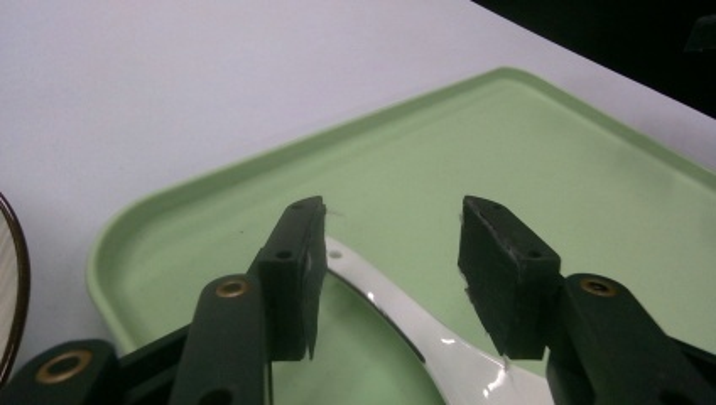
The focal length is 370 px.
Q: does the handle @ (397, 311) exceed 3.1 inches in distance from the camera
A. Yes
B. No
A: A
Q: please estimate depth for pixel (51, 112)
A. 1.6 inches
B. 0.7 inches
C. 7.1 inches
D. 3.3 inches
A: C
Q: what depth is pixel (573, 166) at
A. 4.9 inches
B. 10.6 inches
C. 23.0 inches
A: B
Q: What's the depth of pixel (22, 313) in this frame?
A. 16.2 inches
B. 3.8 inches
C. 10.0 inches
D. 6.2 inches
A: B
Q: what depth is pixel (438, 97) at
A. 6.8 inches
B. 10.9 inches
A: B
